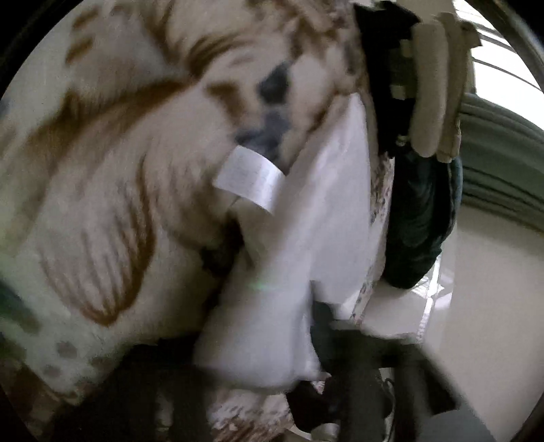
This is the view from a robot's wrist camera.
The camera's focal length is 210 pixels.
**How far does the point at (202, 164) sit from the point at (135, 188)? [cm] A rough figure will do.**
about 4 cm

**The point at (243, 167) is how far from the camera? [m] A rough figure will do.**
about 0.11 m

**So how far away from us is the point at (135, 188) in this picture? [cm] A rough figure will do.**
about 7 cm

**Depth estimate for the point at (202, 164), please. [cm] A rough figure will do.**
about 10 cm

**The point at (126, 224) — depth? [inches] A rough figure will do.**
about 3 in

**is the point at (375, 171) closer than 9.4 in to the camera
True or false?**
false

